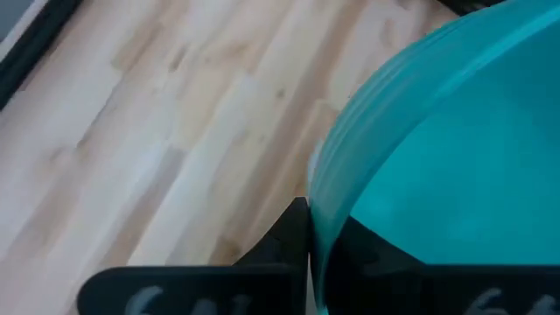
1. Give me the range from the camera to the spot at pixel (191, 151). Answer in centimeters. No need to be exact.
roughly 41 cm
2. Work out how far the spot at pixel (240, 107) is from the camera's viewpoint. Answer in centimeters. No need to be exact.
roughly 43 cm
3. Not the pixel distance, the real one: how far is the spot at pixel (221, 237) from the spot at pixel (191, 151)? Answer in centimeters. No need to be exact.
roughly 13 cm
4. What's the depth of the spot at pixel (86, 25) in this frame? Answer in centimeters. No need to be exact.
roughly 39 cm
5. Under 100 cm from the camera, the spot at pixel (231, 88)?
yes
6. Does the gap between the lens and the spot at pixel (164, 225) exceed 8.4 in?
yes
